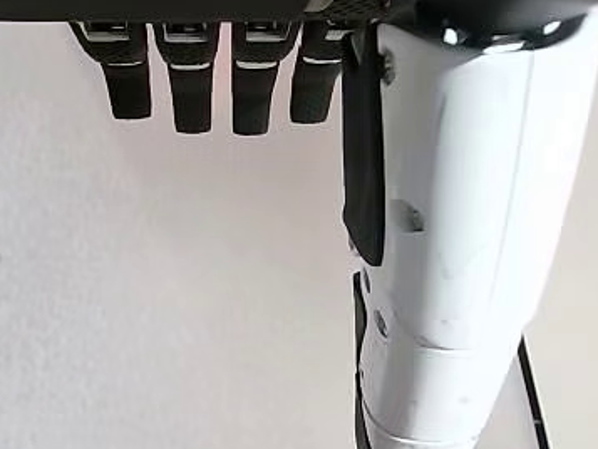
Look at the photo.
**What is the depth value of pixel (293, 270) in cm? Round it. Just the number.**
103

**I need to know which is nearer the camera, pixel (27, 230) or pixel (315, 263).**
pixel (27, 230)

**i need the depth for pixel (22, 344)
Measure in cm. Round it. Just the number.**
62

